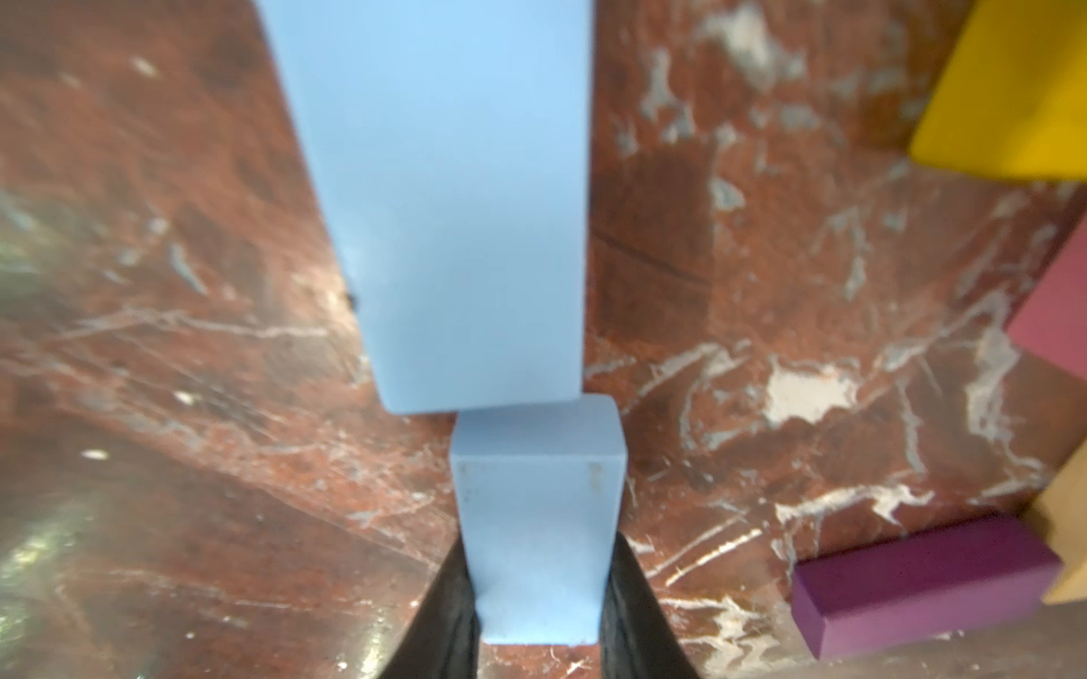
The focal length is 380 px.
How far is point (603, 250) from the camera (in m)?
0.060
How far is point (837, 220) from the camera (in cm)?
6.0
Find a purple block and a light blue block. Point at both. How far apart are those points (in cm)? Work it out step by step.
Purple block: pixel (968, 576), depth ≈ 9.9 cm
Light blue block: pixel (439, 93), depth ≈ 3.6 cm
Offset across the image ≈ 14.4 cm
Depth offset = 9.9 - 3.6 = 6.3 cm
Distance = √(offset across the image² + depth offset²) = √(14.4² + 6.3²) = 15.7 cm
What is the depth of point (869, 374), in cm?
7.7
